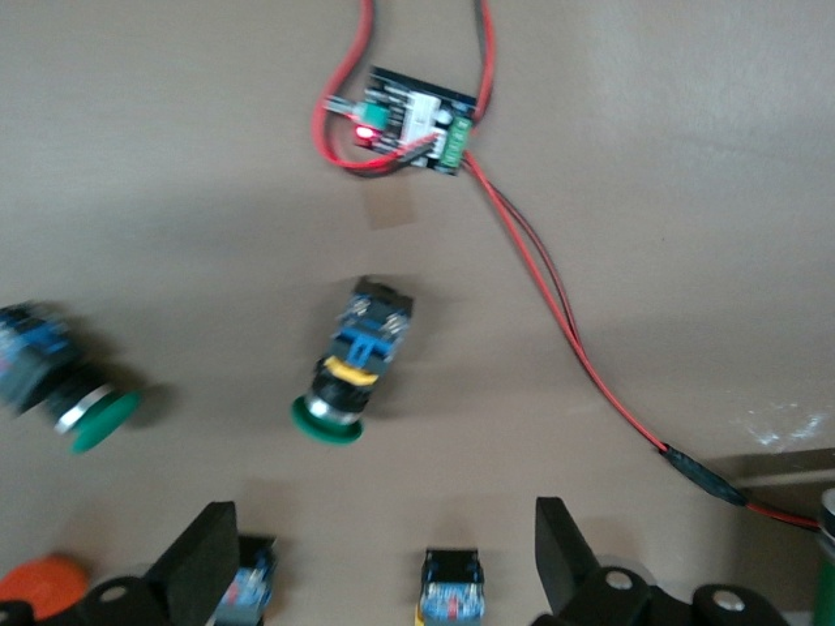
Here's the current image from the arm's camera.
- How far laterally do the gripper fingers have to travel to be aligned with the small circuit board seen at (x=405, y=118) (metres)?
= 0.003 right
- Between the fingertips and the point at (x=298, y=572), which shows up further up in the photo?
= the fingertips
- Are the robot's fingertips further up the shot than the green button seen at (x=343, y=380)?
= no
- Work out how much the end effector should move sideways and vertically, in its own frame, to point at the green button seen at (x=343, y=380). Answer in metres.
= 0.026 left, 0.027 up
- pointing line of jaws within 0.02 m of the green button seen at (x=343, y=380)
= no
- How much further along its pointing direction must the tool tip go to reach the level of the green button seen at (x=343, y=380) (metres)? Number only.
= 0.076
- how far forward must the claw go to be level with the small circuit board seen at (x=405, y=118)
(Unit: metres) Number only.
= 0.072
